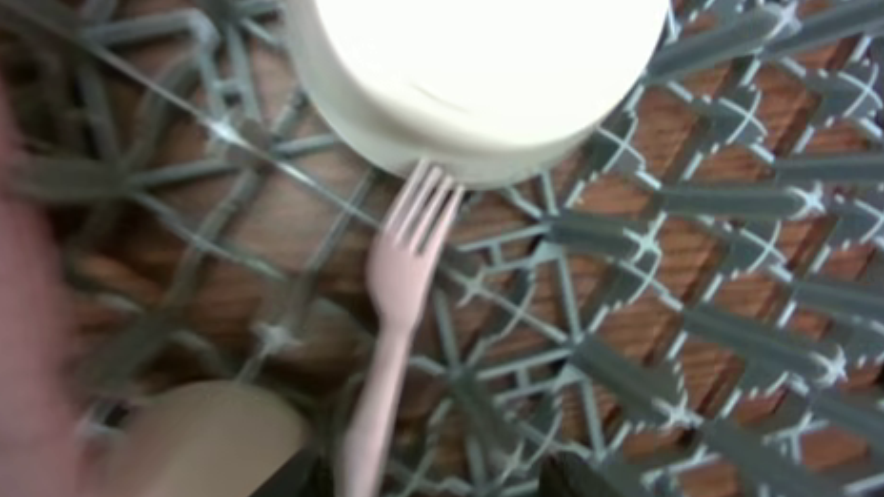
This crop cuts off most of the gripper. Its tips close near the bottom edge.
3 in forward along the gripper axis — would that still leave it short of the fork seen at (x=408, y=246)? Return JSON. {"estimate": true}
